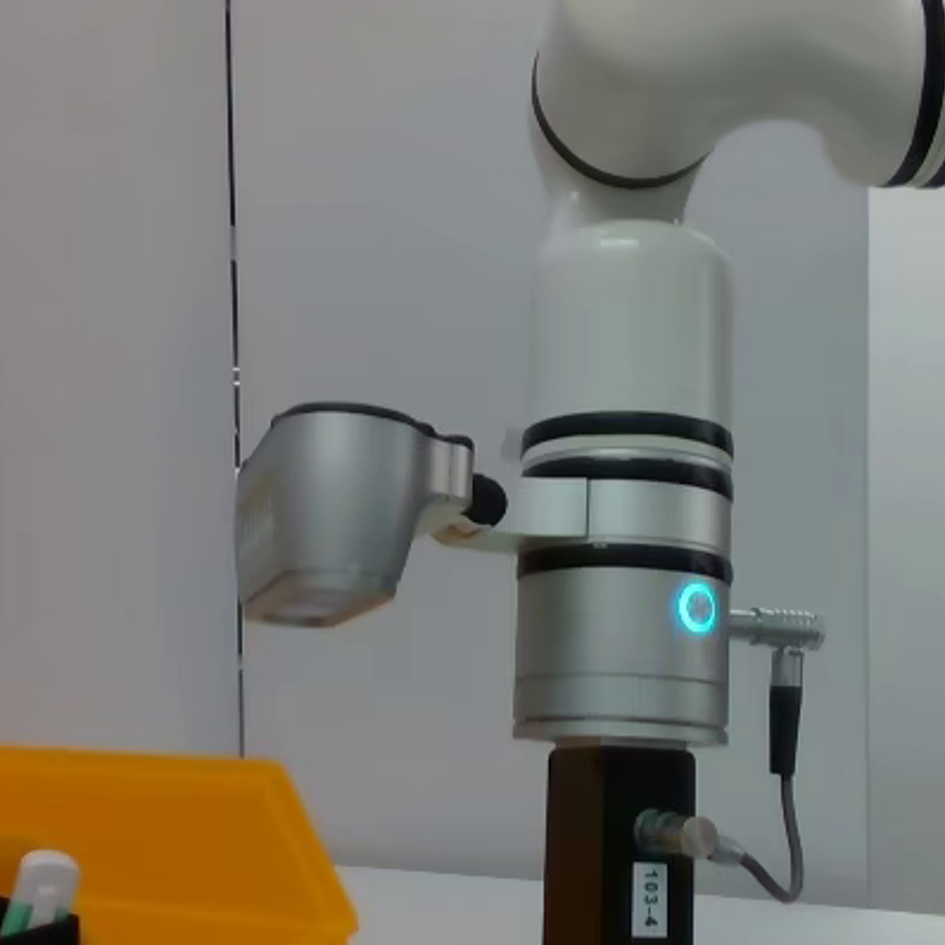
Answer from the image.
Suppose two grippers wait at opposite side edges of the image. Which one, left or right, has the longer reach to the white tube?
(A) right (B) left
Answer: A
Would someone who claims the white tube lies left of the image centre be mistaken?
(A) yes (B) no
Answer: B
